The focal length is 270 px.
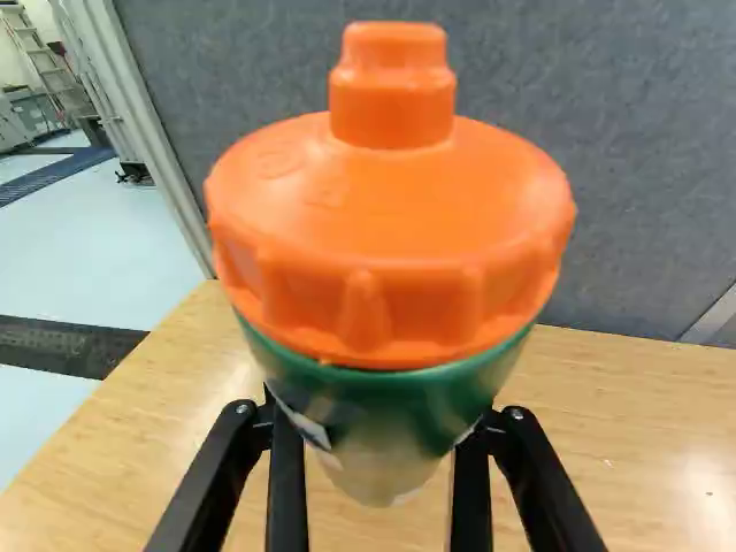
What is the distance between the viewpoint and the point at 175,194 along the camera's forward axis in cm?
42.7

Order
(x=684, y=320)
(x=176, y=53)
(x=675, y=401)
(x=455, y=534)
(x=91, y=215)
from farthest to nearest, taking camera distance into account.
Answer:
1. (x=91, y=215)
2. (x=684, y=320)
3. (x=675, y=401)
4. (x=176, y=53)
5. (x=455, y=534)

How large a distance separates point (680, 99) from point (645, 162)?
0.06m

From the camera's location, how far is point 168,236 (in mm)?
1943

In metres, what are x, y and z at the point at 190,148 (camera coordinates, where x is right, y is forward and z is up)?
(-0.271, 0.392, 0.200)

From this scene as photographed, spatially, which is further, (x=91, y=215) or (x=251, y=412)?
(x=91, y=215)

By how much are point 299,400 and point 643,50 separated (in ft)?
1.32

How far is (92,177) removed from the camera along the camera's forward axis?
283.9cm

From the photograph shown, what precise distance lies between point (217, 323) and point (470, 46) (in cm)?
50.0

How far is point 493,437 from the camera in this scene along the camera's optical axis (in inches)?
4.51

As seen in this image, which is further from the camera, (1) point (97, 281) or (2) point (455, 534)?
(1) point (97, 281)

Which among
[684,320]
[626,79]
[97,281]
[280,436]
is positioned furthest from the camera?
[97,281]

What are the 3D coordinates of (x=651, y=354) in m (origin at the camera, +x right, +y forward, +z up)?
(0.411, 0.402, -0.102)

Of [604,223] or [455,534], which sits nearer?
[455,534]

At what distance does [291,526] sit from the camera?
0.260ft

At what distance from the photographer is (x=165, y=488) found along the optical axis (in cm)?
28.1

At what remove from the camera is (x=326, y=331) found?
0.165 feet

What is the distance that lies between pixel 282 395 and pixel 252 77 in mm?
390

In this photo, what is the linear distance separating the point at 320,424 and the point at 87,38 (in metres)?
0.51

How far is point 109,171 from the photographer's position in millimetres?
2962

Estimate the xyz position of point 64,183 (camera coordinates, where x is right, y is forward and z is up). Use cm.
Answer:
(-326.3, 274.6, 108.2)

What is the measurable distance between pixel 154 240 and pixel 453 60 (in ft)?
7.59

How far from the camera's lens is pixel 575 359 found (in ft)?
1.30
